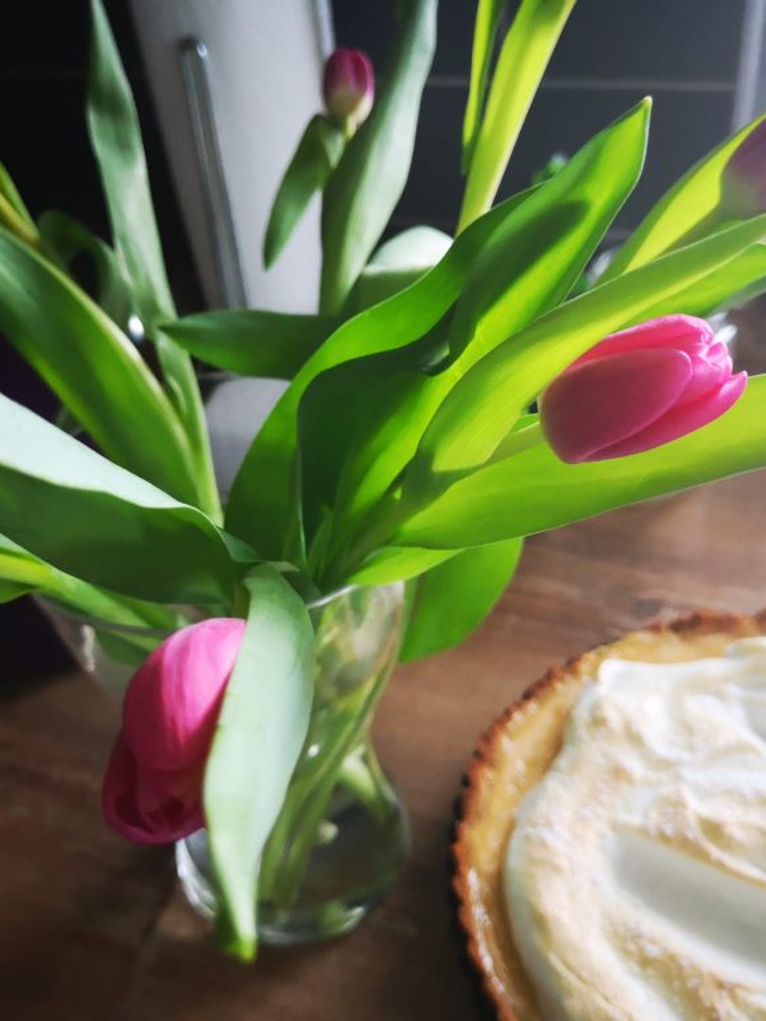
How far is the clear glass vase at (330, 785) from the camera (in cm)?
40.7
